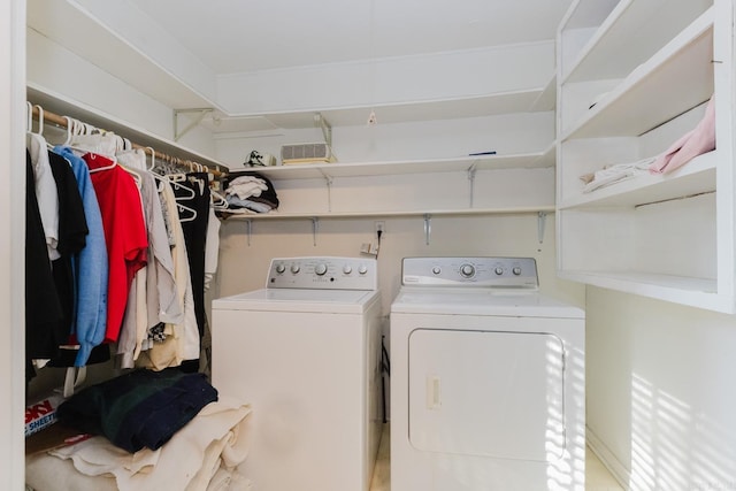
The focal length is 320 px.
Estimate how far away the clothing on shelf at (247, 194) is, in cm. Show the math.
Opposite edges: (223, 192), (276, 192)
Real size ~ 33.9 cm
Size in pixels = 276 - 223 = 53 px
Depth = focal length * real size / size in pixels = 320 * 33.9 / 53 = 204.7 cm
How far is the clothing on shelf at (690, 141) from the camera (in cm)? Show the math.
Opposite edges: (714, 97), (649, 170)
Real size ~ 24.5 cm
Size in pixels = sqrt((714 - 649)**2 + (170 - 97)**2) = 98 px
Depth = focal length * real size / size in pixels = 320 * 24.5 / 98 = 80.0 cm
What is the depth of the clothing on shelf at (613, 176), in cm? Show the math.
Opposite edges: (583, 184), (655, 159)
Real size ~ 28.2 cm
Size in pixels = sqrt((655 - 583)**2 + (184 - 159)**2) = 76 px
Depth = focal length * real size / size in pixels = 320 * 28.2 / 76 = 118.7 cm
